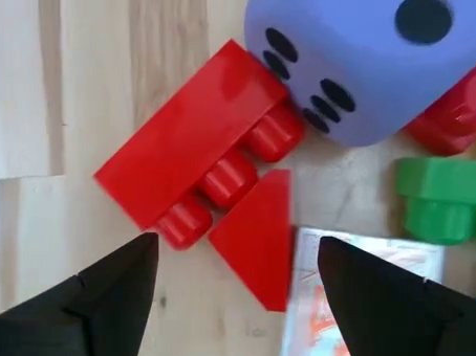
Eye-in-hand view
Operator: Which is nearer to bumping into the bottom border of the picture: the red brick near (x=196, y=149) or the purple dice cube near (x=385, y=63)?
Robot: The red brick
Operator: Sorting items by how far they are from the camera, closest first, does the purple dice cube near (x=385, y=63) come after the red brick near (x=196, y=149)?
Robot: No
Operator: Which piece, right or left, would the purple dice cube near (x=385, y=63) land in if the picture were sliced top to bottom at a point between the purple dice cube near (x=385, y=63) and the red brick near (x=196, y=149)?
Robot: Right
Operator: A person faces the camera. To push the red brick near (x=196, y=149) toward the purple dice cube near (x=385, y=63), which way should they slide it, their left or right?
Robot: Left
